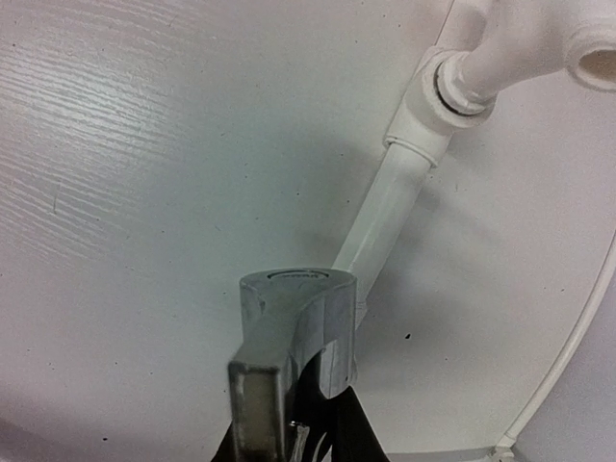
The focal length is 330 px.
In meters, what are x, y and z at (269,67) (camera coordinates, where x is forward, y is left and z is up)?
(0.156, 0.016, 0.084)

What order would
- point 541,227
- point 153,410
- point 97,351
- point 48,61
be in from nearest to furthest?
1. point 48,61
2. point 97,351
3. point 153,410
4. point 541,227

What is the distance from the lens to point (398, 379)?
0.243m

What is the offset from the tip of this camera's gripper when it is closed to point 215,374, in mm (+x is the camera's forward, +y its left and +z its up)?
(102, 58, -41)

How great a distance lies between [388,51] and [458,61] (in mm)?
69

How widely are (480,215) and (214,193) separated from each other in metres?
0.185

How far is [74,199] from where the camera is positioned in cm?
14.6

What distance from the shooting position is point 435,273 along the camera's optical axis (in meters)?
0.221

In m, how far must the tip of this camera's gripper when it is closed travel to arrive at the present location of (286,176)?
0.114

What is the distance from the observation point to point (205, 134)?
0.157m

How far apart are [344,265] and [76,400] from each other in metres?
0.206

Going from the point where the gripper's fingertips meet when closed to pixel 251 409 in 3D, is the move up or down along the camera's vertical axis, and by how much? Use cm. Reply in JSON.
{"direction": "up", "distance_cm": 2.3}

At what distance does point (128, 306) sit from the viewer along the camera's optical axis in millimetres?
169

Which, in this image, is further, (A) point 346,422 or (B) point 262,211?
(B) point 262,211

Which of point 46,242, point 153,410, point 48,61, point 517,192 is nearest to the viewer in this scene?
point 48,61

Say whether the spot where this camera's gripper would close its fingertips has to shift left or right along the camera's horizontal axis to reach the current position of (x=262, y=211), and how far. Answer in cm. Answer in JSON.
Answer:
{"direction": "left", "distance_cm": 2.3}

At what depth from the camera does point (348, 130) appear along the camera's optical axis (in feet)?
0.579

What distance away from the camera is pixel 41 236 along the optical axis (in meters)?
0.144

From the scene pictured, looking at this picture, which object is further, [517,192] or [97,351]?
[517,192]

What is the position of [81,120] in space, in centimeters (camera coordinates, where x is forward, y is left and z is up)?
(13.6, 11.1, 5.6)

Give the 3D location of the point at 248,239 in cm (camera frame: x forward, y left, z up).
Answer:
(17.8, 2.8, -0.4)

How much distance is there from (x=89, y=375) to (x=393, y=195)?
0.713 ft

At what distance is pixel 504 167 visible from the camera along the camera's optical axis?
216 mm

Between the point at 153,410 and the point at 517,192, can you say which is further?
the point at 517,192

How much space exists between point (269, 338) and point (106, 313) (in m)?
0.158

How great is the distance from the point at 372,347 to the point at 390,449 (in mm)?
147

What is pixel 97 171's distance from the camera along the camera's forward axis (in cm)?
14.6
